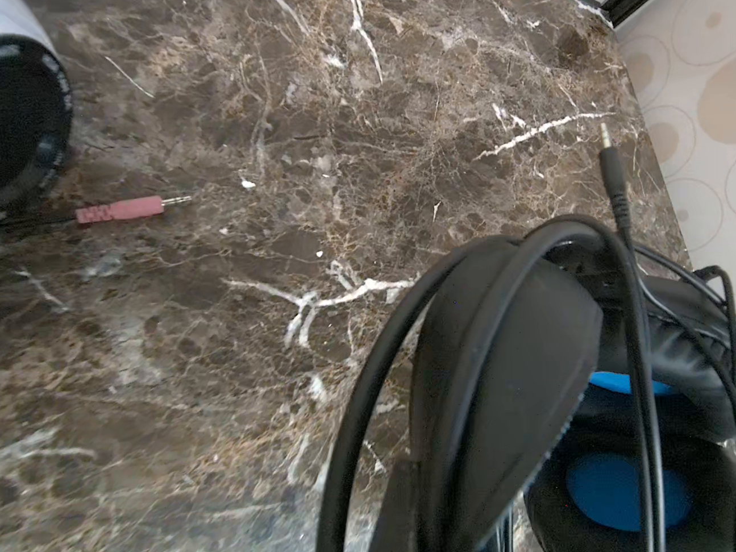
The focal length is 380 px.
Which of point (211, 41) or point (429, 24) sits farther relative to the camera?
point (429, 24)

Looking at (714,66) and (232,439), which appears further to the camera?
(714,66)

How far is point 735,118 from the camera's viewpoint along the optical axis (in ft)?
1.43

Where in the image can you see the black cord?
[639, 367]

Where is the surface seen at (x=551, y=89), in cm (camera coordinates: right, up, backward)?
(20.7, 19.6, -39.7)

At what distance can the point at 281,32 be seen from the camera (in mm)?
273

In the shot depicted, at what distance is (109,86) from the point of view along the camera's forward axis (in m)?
0.23

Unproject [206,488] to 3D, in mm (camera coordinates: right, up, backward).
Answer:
(-76, -96, -203)

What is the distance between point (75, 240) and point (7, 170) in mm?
47

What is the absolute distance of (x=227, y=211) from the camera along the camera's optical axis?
23.4cm

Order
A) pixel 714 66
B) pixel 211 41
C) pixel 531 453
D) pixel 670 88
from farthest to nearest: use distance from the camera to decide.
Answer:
pixel 670 88
pixel 714 66
pixel 211 41
pixel 531 453

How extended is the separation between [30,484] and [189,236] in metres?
0.12

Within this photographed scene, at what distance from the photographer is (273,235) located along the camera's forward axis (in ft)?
0.79

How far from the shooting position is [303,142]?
0.26 meters

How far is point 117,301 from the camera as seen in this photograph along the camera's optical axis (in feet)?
0.68

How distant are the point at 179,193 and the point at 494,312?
20.1cm

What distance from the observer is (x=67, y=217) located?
204 mm

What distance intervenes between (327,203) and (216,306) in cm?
9.0
